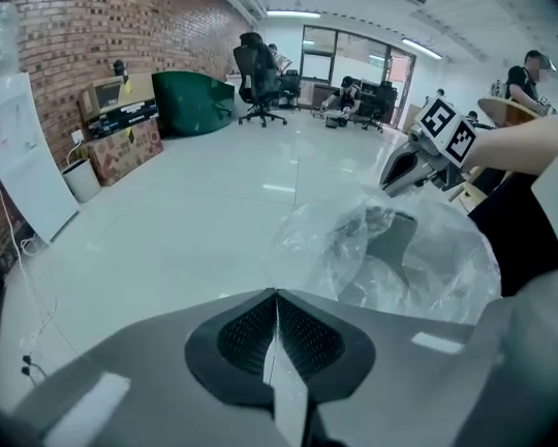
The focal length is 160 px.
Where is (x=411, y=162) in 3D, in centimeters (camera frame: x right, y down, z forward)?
(24.7, -10.9, 22.8)

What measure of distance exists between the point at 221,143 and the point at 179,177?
639 millimetres

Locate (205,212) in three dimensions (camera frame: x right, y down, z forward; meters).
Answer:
(-0.307, -0.044, 0.610)

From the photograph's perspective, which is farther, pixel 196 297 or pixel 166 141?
pixel 166 141

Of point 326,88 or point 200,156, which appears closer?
point 200,156

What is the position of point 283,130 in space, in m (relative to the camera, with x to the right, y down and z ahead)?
(0.062, -1.090, 1.668)

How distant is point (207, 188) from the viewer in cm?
73.0

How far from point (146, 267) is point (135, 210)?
35.8 centimetres

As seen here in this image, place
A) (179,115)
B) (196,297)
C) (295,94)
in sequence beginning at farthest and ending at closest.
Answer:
(295,94)
(179,115)
(196,297)

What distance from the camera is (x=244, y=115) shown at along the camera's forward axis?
76.44 inches

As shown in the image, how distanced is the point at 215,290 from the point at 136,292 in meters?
0.252

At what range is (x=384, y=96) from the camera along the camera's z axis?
2.308 m

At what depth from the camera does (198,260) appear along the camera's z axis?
18.05 inches

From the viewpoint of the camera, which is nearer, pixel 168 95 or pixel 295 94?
pixel 168 95

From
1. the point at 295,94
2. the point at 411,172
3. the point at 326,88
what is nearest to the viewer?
the point at 411,172

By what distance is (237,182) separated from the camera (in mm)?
791

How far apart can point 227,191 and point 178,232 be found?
304 mm

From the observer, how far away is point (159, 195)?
666 mm

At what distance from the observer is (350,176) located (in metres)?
0.970

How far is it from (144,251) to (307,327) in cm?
61.3

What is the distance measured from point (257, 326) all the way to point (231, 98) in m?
2.382

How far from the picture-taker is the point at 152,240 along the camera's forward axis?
0.480 m

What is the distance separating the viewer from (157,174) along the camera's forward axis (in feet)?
2.659
